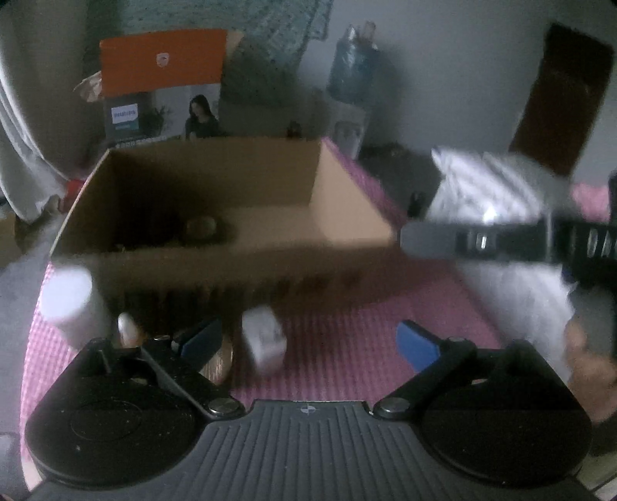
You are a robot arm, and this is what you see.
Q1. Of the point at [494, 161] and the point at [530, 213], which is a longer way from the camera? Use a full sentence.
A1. Out of the point at [494, 161] and the point at [530, 213], the one further from the camera is the point at [494, 161].

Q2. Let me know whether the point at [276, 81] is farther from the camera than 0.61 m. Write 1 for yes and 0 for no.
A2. 1

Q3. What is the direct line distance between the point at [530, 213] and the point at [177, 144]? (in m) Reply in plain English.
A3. Straight-line distance, the point at [530, 213] to the point at [177, 144]: 0.650 m.

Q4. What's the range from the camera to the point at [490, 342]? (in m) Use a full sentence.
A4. The image puts the point at [490, 342] at a depth of 0.310 m.

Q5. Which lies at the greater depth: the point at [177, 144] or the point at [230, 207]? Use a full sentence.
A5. Checking the point at [177, 144] against the point at [230, 207], the farther from the camera turns out to be the point at [230, 207].

